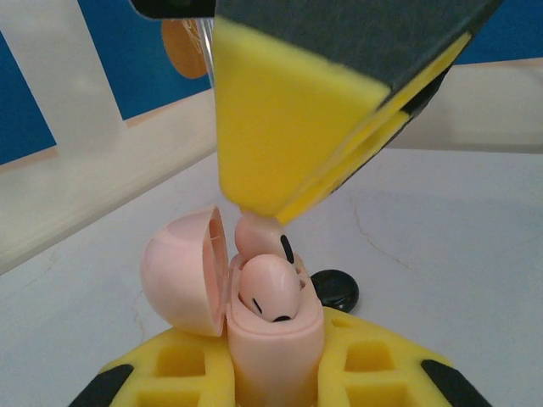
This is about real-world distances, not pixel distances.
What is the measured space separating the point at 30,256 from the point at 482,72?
762mm

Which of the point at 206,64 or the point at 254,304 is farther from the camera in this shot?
the point at 206,64

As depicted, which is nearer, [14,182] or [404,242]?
[404,242]

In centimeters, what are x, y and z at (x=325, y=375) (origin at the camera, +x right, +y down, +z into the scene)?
(1.0, 3.3, 6.4)

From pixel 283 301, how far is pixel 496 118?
626mm

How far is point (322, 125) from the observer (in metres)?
0.063

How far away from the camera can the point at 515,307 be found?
26.7cm

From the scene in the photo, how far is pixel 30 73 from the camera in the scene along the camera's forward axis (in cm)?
48.1

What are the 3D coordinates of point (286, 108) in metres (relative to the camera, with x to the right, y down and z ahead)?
(0.003, -0.018, 0.064)

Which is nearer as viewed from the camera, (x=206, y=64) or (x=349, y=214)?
(x=349, y=214)

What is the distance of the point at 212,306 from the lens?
6.7 centimetres

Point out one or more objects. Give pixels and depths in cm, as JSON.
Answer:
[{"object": "lid", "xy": [182, 275], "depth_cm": 6.5}, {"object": "pink charging case", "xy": [280, 339], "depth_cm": 6.4}]

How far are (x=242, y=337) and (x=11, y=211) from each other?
1.809ft

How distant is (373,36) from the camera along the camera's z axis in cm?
6.1

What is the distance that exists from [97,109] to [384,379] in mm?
627

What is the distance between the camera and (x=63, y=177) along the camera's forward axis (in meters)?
0.529

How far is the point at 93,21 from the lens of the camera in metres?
0.546

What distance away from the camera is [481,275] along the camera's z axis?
11.92 inches
